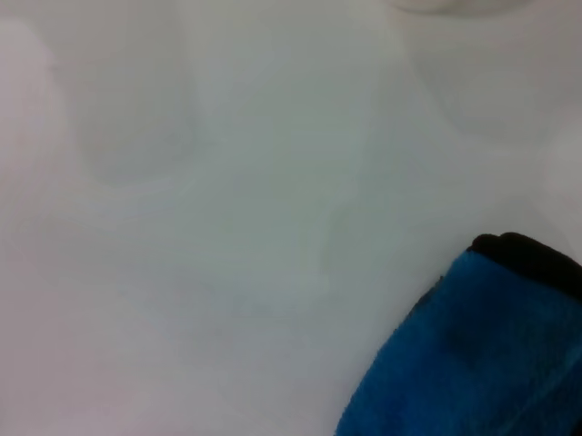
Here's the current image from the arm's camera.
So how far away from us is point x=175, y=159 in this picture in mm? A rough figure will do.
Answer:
219mm
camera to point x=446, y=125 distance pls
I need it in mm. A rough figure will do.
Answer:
227mm
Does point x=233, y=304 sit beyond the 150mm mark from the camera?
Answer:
Yes
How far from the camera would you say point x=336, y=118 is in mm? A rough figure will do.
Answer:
226mm
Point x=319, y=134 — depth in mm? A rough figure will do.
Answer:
224mm
